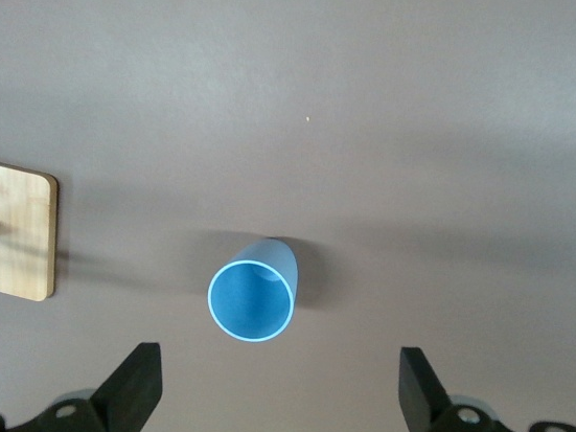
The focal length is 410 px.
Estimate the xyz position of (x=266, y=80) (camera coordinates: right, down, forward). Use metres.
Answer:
(-0.022, -0.140, 0.417)

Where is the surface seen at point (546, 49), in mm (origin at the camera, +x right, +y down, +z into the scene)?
(246, -158, 372)

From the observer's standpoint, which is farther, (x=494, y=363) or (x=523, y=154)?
(x=494, y=363)

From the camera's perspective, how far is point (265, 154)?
1.431 feet

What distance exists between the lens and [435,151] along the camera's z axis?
1.344ft

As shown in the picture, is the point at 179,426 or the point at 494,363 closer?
the point at 494,363

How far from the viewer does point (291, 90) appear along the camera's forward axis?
1.364ft

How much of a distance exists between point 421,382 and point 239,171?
351 mm

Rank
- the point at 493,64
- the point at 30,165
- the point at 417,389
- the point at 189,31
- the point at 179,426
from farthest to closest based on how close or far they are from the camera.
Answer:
the point at 179,426
the point at 30,165
the point at 189,31
the point at 493,64
the point at 417,389

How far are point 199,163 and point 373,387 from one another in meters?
0.336

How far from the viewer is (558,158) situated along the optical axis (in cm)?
39.4

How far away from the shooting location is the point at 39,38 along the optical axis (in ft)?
1.443

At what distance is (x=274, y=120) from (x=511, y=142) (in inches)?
9.56

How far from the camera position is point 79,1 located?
0.424 m

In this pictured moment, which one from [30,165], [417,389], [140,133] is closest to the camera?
[417,389]

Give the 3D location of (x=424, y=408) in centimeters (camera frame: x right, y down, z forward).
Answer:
(3.9, 5.5, 11.4)

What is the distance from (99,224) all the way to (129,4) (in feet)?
0.796

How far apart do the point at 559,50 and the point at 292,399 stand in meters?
0.482

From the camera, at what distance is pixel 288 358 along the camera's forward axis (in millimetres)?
494

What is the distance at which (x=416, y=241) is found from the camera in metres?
0.435

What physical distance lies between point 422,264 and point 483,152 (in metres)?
0.134

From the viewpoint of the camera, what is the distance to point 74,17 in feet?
1.408

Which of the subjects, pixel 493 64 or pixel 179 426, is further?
pixel 179 426
